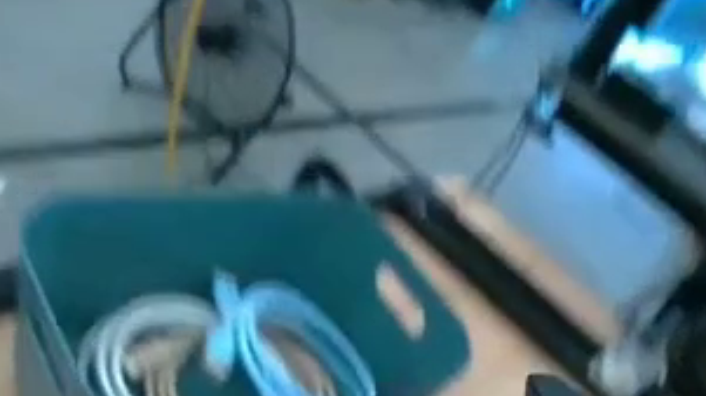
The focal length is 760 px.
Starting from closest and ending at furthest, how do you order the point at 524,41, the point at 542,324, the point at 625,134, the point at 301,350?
the point at 301,350 → the point at 542,324 → the point at 625,134 → the point at 524,41

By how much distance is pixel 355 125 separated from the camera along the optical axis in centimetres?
308.3

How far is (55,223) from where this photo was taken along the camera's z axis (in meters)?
0.454

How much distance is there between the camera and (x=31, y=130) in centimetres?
215.3

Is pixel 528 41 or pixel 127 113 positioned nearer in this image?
pixel 127 113

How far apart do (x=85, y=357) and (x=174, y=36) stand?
212.1 centimetres

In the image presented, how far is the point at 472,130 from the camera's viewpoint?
3617 millimetres

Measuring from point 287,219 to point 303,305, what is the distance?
7.0 cm

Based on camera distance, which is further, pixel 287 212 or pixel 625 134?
pixel 625 134

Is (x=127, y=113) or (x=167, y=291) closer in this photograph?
(x=167, y=291)

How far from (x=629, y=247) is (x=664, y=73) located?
2.267 m

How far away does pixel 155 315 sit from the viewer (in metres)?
0.527

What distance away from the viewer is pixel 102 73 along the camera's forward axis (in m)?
2.565

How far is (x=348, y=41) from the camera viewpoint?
380.0 centimetres

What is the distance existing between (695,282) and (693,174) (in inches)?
6.18

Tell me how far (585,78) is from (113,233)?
831mm

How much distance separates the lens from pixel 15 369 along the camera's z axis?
454 millimetres

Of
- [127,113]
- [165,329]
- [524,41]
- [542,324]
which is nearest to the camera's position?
[165,329]

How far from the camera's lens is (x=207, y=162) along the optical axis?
7.924 feet

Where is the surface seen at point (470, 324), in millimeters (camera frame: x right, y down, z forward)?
(120, 129, 759)

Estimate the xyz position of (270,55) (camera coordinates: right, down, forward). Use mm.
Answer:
(-243, -428, 2372)

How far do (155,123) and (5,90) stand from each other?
431mm

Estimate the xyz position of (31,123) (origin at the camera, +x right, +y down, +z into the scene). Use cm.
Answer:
(-88.5, -20.2, 218.3)
